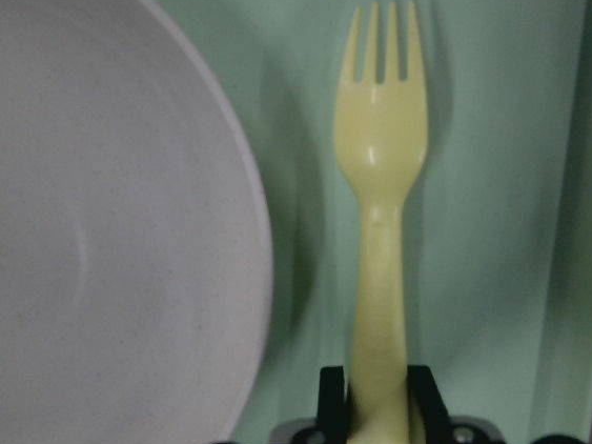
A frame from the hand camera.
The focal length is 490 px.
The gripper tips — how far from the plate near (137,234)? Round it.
9 cm
